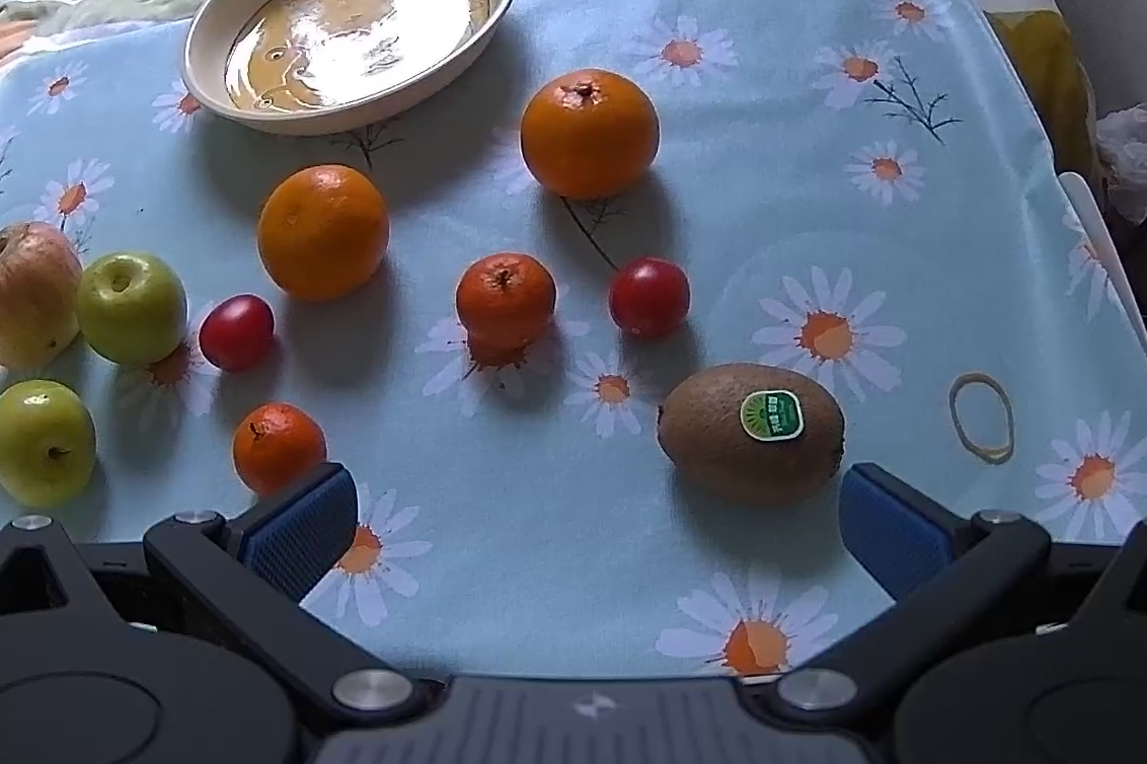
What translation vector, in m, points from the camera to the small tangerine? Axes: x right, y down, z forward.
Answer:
(-0.116, 0.055, 0.259)
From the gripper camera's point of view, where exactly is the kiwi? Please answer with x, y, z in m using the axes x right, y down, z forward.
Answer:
(0.053, 0.046, 0.247)
